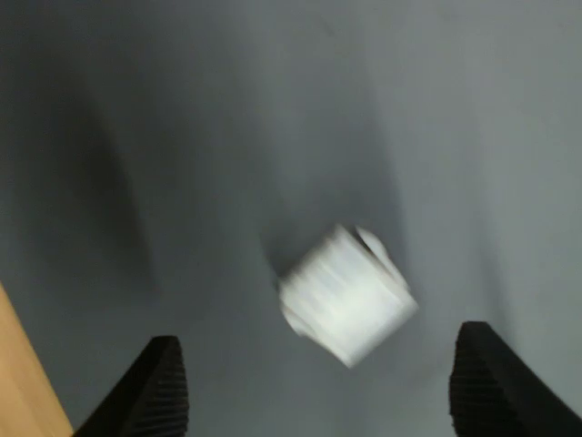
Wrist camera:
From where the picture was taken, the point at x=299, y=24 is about 119 mm away.
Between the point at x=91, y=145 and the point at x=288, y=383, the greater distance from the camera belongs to the point at x=288, y=383.
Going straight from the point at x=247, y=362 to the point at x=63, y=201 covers 61 mm.
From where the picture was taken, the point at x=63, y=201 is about 128 mm away.
